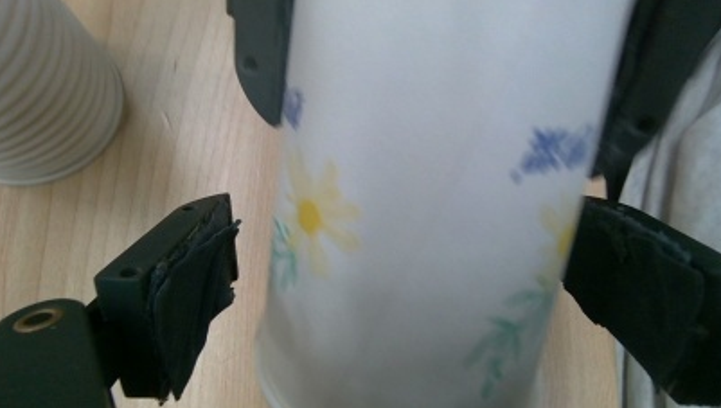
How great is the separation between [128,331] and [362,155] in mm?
47

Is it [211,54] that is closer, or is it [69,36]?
[69,36]

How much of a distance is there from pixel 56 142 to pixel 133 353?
0.385ft

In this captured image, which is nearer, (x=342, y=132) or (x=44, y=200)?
(x=342, y=132)

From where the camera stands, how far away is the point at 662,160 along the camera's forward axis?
19.1cm

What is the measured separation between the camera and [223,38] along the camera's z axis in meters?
0.181

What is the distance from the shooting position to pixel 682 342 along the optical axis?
6.4cm

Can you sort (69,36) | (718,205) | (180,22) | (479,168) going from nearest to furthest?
(479,168) < (69,36) < (718,205) < (180,22)

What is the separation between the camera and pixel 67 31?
130 millimetres

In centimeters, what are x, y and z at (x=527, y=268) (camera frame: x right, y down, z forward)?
(2.6, 1.0, 6.0)

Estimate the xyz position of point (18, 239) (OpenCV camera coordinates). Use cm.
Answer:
(-13.5, 1.4, 15.2)

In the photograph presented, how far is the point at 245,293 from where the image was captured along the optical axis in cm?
15.8

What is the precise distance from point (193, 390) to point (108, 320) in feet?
0.342

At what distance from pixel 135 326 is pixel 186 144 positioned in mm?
122

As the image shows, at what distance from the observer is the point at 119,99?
0.540 feet

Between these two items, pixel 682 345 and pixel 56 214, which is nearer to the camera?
pixel 682 345

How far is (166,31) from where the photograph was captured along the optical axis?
17.8 centimetres

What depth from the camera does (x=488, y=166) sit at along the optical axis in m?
0.059

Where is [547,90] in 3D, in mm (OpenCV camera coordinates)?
(28, -17, 58)

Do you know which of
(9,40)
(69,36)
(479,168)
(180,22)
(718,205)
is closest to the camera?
(479,168)

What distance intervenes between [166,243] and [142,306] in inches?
0.56

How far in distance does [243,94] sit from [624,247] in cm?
15.6

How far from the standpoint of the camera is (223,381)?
15.0cm
